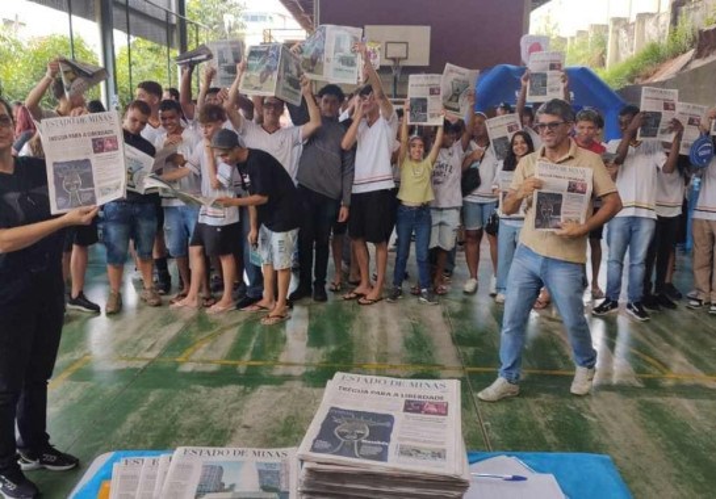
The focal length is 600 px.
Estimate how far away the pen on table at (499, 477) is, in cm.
191.5
